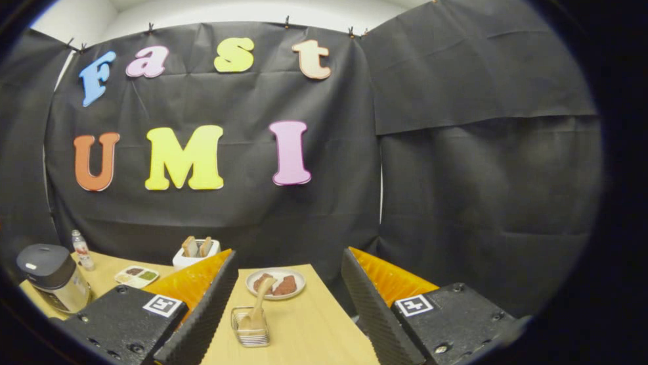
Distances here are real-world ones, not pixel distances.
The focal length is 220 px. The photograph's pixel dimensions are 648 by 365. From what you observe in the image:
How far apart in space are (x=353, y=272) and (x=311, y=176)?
843mm

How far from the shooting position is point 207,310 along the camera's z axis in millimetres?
72

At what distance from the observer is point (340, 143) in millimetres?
1004

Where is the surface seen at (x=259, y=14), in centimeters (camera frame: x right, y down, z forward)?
(-31.6, -112.1, 82.1)

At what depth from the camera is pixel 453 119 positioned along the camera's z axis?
27.17 inches

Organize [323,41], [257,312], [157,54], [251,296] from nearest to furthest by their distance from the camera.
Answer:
[257,312] < [251,296] < [157,54] < [323,41]

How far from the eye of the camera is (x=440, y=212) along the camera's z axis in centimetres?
78.2

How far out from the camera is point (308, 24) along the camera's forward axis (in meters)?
0.949

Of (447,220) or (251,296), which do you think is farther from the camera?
(447,220)

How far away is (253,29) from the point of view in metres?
0.815

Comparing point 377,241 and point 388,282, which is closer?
point 388,282

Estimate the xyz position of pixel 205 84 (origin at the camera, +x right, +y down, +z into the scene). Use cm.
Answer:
(-52.1, -50.8, 75.6)

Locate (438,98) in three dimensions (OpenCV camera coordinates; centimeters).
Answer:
(49.9, -37.7, 72.7)

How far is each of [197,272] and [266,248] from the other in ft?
2.786

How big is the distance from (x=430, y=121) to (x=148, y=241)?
1.360m

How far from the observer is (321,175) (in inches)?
38.61

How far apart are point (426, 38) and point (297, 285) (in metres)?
1.273

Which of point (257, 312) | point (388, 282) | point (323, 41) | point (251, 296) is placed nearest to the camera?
point (388, 282)

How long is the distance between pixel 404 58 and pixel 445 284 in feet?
3.881

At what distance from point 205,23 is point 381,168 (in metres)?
1.326

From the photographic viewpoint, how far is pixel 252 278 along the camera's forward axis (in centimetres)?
65.1

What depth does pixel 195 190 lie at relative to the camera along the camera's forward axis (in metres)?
0.766

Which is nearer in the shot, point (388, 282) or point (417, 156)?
point (388, 282)
